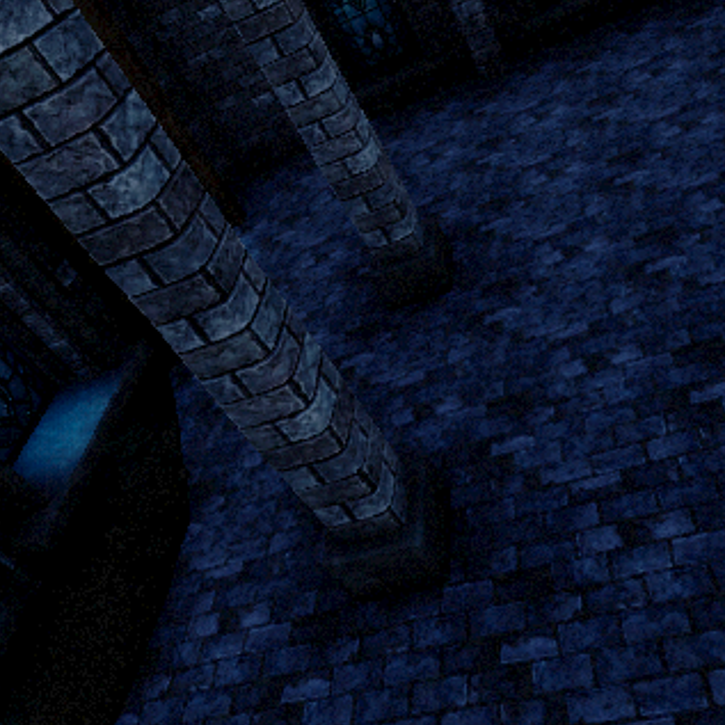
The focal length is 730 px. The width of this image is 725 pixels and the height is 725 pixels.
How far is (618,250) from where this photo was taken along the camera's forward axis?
21.2ft

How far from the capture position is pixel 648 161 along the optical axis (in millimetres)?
7153

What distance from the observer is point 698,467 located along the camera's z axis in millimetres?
4708

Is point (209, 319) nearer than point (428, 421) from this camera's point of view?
Yes

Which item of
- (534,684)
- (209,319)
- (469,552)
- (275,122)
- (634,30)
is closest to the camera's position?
(209,319)

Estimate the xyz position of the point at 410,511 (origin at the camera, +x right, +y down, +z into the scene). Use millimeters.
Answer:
(334, 925, 4967)

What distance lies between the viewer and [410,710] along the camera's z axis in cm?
467

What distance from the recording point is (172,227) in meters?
3.44

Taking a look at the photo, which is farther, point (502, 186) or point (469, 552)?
point (502, 186)

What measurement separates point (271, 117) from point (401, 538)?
8.41m

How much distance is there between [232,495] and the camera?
6.77 metres

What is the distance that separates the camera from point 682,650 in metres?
4.09

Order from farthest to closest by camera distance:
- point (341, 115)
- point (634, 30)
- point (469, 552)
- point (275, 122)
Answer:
1. point (275, 122)
2. point (634, 30)
3. point (341, 115)
4. point (469, 552)

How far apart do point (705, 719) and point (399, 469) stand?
2.16 meters

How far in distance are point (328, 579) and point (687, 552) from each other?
98.5 inches

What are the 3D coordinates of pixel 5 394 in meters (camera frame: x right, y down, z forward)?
(-3.43, 0.24, 7.57)

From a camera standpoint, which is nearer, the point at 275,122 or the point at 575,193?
the point at 575,193

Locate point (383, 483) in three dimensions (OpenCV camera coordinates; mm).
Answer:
(148, 714, 4734)

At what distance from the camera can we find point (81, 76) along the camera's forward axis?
3059 mm

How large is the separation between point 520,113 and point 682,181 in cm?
315

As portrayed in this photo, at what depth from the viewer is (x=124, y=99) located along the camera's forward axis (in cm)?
329

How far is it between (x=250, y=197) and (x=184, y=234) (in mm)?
8261

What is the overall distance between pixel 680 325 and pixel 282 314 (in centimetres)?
323
